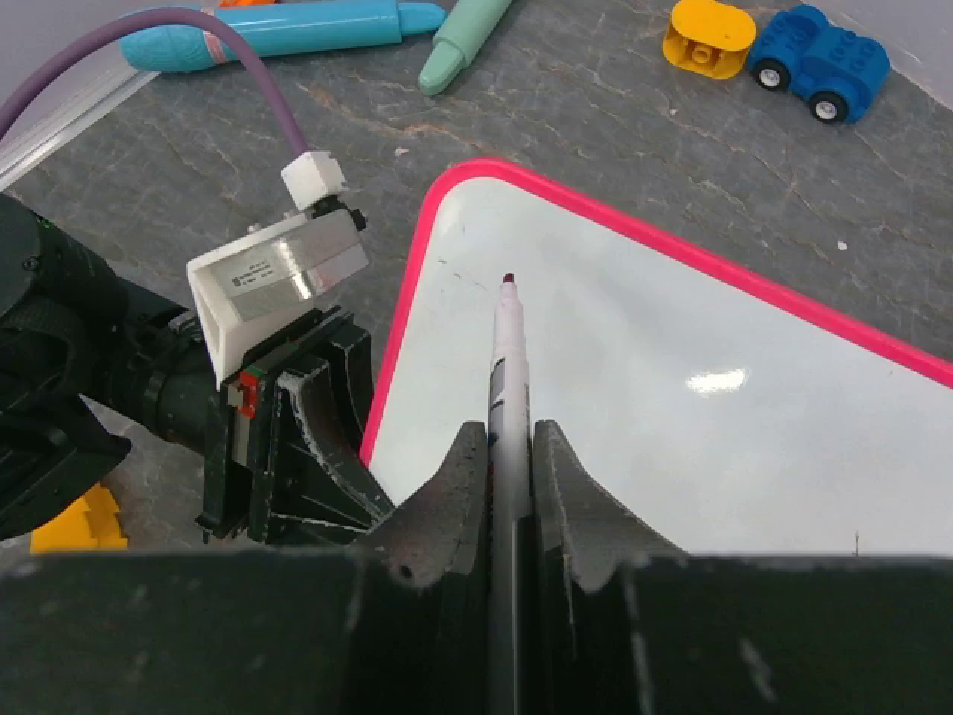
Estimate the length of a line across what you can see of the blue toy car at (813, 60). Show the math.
Actual size ≈ 9.3 cm
Opposite edges: (763, 31), (874, 96)
Size in pixels = √((874 - 763)² + (96 - 31)²) = 129 px
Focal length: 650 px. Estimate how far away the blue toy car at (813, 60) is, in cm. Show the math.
Depth = focal length × actual size / size in pixels = 650 × 9.3 / 129 = 46.9 cm
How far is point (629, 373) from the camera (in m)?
0.221
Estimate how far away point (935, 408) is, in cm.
19.3
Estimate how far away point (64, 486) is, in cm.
28.6
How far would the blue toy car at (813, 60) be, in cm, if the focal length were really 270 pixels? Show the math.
Depth = focal length × actual size / size in pixels = 270 × 9.3 / 129 = 19.5 cm
